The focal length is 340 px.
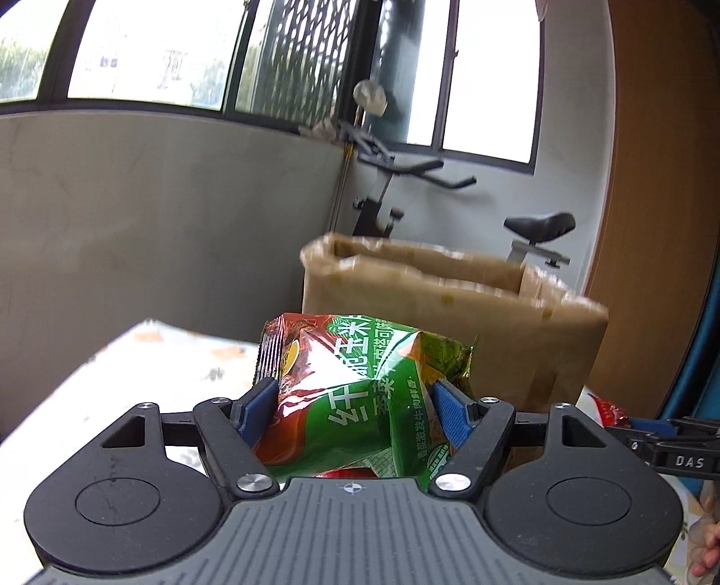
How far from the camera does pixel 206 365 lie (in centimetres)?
45.7

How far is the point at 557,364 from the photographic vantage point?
246 mm

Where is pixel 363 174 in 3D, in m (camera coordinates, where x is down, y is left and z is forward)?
(-0.579, -0.028, 1.412)

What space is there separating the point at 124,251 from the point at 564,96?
1.66 m

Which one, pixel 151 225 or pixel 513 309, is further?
pixel 151 225

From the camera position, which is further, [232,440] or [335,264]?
[335,264]

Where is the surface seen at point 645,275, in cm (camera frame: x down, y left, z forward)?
(-5.9, -56.3, 47.5)

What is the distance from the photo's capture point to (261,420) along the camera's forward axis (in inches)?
4.19

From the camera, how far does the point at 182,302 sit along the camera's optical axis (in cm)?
104.6

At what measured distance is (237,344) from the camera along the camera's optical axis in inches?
21.12

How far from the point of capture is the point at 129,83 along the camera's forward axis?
79.9 centimetres

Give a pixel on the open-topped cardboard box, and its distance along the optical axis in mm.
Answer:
(450,315), 225 mm

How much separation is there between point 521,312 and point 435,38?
168.4cm

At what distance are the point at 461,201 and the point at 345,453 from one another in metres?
1.33

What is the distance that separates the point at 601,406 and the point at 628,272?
267 mm

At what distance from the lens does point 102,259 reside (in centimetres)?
79.8

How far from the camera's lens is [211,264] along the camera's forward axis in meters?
1.10

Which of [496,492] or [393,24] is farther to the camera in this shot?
[393,24]

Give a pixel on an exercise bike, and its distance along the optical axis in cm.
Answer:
(542,227), 78.1 cm
